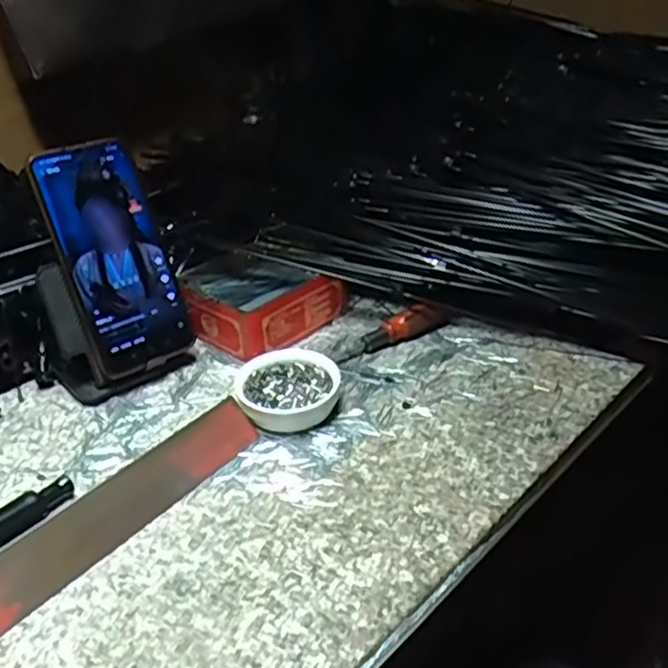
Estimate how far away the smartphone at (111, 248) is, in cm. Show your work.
Opposite edges: (74, 146), (150, 368)
Real size across the view: about 17.3 cm
Apparent size = sqrt((150 - 74)^2 + (368 - 146)^2) = 235 px
Focal length: about 690 px
Depth = focal length * real size / apparent size = 690 * 17.3 / 235 = 50.8 cm
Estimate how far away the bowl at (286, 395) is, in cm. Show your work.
Opposite edges: (232, 390), (339, 390)
Real size across the view: about 7.5 cm
Apparent size = 339 - 232 = 107 px
Depth = focal length * real size / apparent size = 690 * 7.5 / 107 = 48.4 cm
